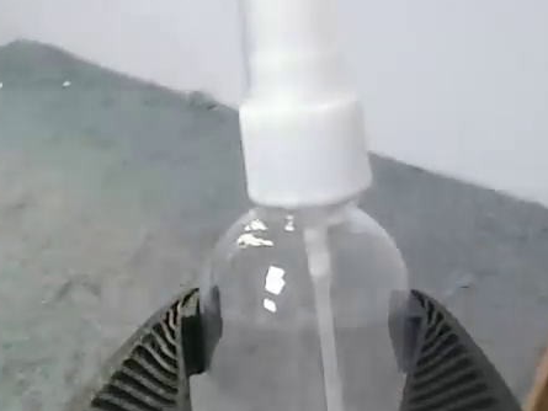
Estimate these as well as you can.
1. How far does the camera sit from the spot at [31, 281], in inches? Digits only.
16.6
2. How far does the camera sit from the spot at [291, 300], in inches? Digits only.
4.1
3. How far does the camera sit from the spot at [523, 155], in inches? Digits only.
19.7
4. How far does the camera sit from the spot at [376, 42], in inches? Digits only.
20.2
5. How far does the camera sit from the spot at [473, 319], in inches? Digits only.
16.3
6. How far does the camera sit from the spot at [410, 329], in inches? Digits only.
4.5
